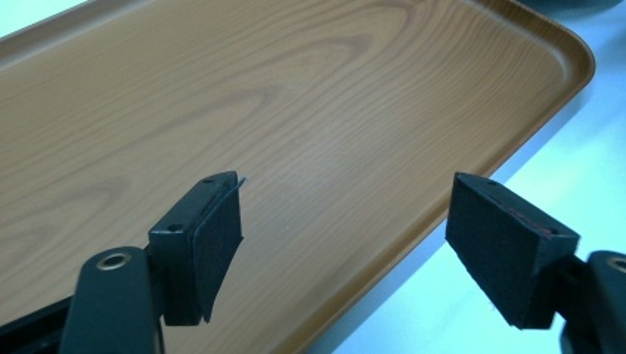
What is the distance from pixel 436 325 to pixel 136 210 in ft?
0.506

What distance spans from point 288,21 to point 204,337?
20.4 cm

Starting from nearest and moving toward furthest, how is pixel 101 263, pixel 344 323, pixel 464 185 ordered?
1. pixel 101 263
2. pixel 464 185
3. pixel 344 323

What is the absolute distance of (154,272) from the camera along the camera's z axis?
0.066 metres

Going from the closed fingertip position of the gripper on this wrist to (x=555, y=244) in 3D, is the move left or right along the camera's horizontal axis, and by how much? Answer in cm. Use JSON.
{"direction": "right", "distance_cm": 4.1}

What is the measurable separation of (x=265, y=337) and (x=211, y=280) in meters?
0.074

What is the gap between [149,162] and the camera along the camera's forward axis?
0.177 meters

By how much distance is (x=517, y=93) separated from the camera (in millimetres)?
195

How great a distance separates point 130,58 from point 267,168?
0.130 meters

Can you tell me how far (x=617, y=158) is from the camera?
17.6 centimetres

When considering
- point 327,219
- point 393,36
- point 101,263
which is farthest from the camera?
point 393,36

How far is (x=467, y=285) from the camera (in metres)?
0.147

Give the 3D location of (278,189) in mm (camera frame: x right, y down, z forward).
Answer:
(-18, 6, 168)

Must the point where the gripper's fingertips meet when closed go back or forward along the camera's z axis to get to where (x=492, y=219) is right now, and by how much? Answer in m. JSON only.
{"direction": "back", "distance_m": 0.033}

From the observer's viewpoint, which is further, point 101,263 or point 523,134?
point 523,134

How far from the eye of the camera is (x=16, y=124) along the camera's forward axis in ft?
0.622

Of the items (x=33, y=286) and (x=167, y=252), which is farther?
(x=33, y=286)

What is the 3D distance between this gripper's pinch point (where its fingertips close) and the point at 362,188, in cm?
5.7

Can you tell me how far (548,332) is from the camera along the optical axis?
128 millimetres

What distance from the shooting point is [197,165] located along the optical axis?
0.576 ft

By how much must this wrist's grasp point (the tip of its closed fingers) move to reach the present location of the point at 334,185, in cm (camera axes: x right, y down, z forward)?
(0.2, -0.3, 5.6)

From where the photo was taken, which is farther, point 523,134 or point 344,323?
point 523,134

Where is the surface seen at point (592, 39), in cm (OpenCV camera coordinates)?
(19.2, -9.5, 21.9)

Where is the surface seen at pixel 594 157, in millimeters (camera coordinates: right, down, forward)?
(157, -11, 177)

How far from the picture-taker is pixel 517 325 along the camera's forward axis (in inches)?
2.91

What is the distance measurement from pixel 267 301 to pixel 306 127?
0.096 m
